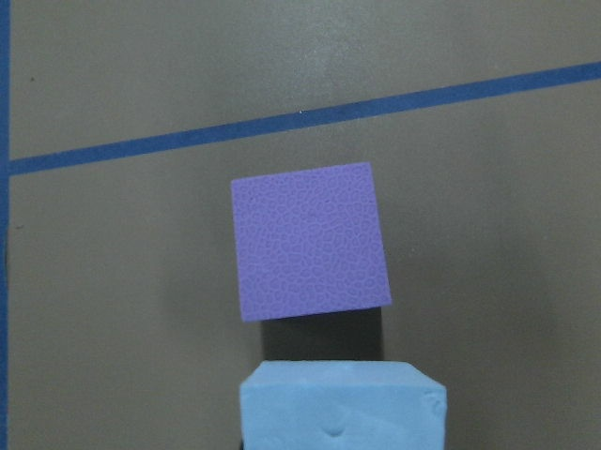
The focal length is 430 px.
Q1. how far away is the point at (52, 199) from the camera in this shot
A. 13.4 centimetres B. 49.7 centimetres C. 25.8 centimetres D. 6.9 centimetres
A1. C.

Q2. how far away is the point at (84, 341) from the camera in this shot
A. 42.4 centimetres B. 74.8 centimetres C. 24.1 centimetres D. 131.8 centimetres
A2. C.

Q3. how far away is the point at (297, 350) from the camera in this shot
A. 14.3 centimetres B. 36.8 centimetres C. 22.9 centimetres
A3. C.

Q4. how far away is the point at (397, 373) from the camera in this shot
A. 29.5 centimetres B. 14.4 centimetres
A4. B.

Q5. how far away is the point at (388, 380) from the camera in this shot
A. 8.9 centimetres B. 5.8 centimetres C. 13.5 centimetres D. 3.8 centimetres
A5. C.

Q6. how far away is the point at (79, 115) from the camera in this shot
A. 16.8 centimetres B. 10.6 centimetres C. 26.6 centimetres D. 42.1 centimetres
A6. C.

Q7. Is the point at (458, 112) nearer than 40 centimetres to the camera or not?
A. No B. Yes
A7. B.

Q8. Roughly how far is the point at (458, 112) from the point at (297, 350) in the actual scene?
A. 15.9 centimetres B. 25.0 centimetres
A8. A.

